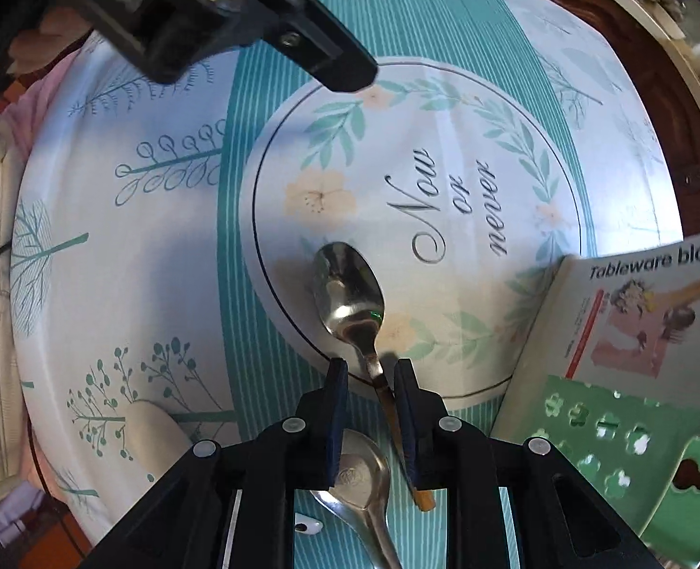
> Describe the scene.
A black gripper reaches over a table covered with a white and teal cloth printed with plants and lettering. Metal spoons lie on the cloth, one of them between the gripper's jaws. A box with a green, flower-patterned design sits at the right.
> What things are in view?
Spoons, a patterned tablecloth, a tableware box, black gripper parts
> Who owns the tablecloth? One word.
Unknown
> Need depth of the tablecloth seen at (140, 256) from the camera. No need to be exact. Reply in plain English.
It's about 8 cm away.
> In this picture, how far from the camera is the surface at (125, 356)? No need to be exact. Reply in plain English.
Around 8 cm.
